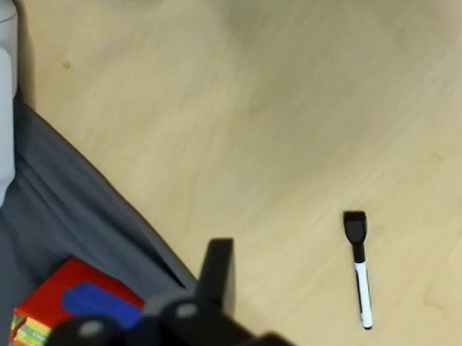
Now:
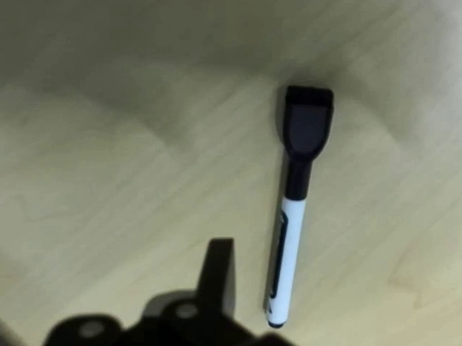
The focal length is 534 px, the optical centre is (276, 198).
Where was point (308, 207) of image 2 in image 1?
[367, 266]
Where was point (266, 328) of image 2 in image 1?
[364, 331]
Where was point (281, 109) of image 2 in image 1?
[344, 222]
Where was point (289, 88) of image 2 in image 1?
[345, 213]
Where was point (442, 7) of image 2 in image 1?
[404, 173]
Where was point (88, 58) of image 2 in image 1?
[262, 210]
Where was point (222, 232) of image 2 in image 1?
[331, 280]
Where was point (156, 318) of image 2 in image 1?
on the gripper
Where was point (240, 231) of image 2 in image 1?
[339, 279]
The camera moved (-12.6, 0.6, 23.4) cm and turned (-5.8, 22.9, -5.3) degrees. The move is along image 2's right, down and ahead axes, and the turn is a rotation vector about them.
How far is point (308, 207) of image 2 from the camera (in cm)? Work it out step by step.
Same point in image 1: (367, 266)
Lens distortion: small
Without the rotation = (367, 266) rotated by (5.8, -22.9, 5.3) degrees = (146, 210)
Disparity in x = 146 - 308 = -162 px
Pixels from centre = 146 - 276 = -130 px
Depth = (focal length * move right - pixels from centre * move ahead) / disparity = (534 * (-12.6) - (-130) * 23.4) / (-162) = (-6728.4 - (-3042)) / (-162) = -3686.4 / (-162) = 22.8 cm
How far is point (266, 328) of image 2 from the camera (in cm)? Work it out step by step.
Same point in image 1: (364, 331)
Lens distortion: small
Without the rotation = (364, 331) rotated by (5.8, -22.9, 5.3) degrees = (138, 274)
Disparity in x = 138 - 266 = -128 px
Pixels from centre = 138 - 276 = -138 px
Depth = (focal length * move right - pixels from centre * move ahead) / disparity = (534 * (-12.6) - (-138) * 23.4) / (-128) = (-6728.4 - (-3229.2)) / (-128) = -3499.2 / (-128) = 27.3 cm
